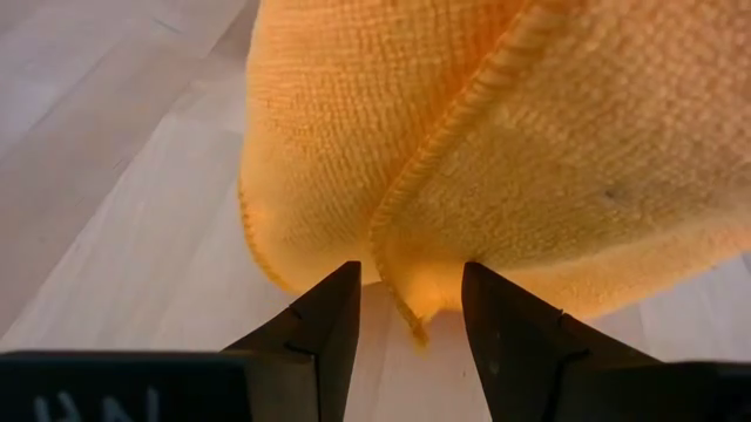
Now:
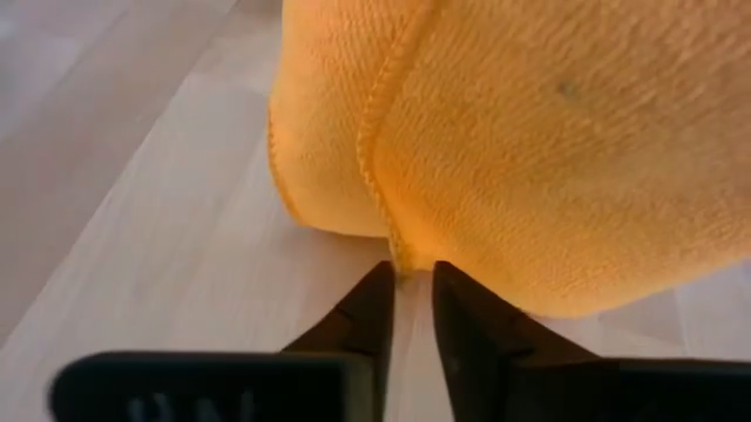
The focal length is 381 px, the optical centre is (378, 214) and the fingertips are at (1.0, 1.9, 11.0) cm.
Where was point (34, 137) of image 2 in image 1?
[4, 181]
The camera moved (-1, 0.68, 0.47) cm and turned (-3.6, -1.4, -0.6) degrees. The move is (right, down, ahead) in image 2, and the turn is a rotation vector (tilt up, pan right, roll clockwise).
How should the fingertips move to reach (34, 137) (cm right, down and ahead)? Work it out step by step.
Same point in image 1: (4, 181)
Lens distortion: small
Corrected for the turn = (4, 181) rotated by (3.6, 1.4, 0.6) degrees = (20, 154)
Parallax in y = 154 − 137 = 17 px
Pixels from centre = 154 − 214 = -60 px
Depth = (focal length × move down − pixels from centre × move ahead) / parallax = (381 × 0.68 − (-60) × 0.47) / 17 = (259.08 − (-28.2)) / 17 = 287.28 / 17 = 16.9 cm
Right of the camera ≈ -15.5 cm
Down from the camera ≈ -3.5 cm
Offset = (right, down, depth) − fingertips = (-15.5, -3.5, 16.9) − (1.0, 1.9, 11.0) = (-16.5, -5.4, 5.9) cm
Between the fingers? no
